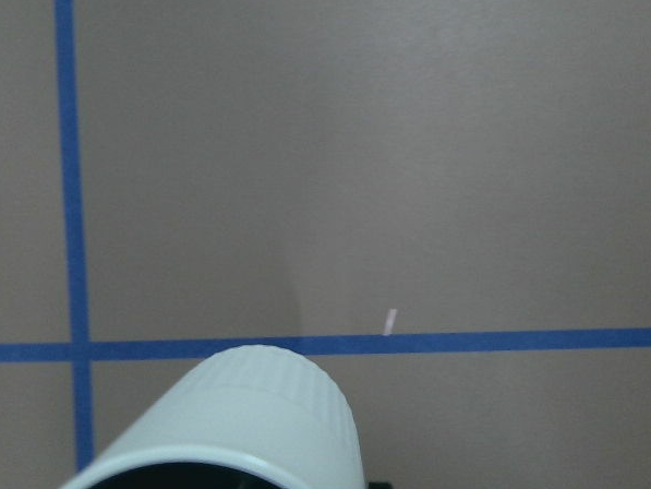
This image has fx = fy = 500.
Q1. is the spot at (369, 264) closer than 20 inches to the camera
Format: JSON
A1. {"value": true}

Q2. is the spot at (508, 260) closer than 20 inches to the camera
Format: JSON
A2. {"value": true}

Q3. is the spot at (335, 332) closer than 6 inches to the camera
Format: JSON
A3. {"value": false}

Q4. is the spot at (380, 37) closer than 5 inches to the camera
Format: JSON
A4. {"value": false}

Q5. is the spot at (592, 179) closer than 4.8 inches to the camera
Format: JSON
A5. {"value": false}

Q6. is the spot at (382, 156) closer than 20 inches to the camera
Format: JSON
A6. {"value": true}

